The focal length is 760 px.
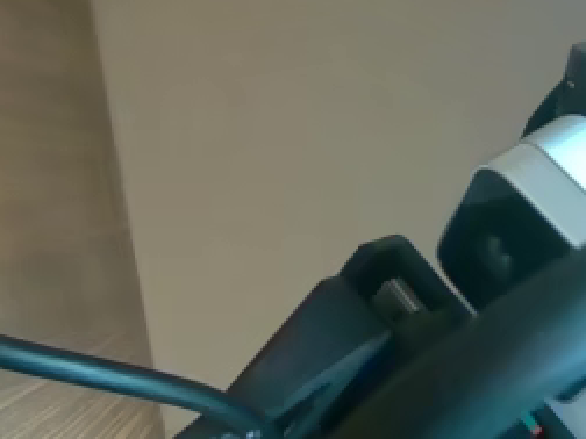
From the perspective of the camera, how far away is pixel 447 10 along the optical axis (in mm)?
867

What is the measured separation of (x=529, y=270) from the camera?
6.14 inches

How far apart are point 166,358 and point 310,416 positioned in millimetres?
792

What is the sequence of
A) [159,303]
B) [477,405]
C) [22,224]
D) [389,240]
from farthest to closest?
[159,303]
[22,224]
[389,240]
[477,405]

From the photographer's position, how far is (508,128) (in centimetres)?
86.5

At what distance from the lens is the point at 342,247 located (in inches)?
35.54

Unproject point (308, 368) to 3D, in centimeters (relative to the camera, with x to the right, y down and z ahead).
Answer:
(0.3, 3.4, 17.5)

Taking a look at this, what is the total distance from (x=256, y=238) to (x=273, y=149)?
10.8cm

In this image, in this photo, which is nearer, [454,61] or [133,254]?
[454,61]

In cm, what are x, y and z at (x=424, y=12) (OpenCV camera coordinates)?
(14.5, -23.2, 87.1)

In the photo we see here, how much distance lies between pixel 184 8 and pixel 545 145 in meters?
0.82

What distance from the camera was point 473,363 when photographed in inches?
2.62

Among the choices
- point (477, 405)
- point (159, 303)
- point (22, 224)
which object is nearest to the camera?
point (477, 405)

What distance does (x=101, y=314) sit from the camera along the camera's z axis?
2.730ft

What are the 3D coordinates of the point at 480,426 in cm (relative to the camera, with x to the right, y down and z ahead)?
(1.6, 1.8, 6.6)

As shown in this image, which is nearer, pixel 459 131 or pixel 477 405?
pixel 477 405

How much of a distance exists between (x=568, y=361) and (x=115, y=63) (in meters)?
0.92

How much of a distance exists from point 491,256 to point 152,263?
0.81 metres

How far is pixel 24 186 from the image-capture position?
0.71 metres

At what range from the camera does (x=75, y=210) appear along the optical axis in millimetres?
806

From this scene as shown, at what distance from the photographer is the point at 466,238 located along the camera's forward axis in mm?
170

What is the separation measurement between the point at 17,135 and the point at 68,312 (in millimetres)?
188

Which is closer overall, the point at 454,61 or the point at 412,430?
the point at 412,430
